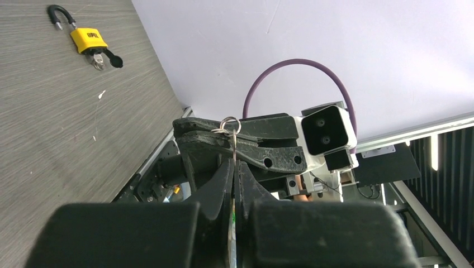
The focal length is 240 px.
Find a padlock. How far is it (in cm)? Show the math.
Location: (91, 44)
Edge pixels: (75, 45), (94, 28)
Apparent size = √((94 - 75)² + (45 - 28)²) = 25 px
Physical size ≈ 4.3 cm
Depth = focal length · physical size / apparent size = 240 · 4.3 / 25 = 41.3 cm
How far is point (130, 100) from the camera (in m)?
0.505
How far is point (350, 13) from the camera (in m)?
0.630
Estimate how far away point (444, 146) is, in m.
3.171
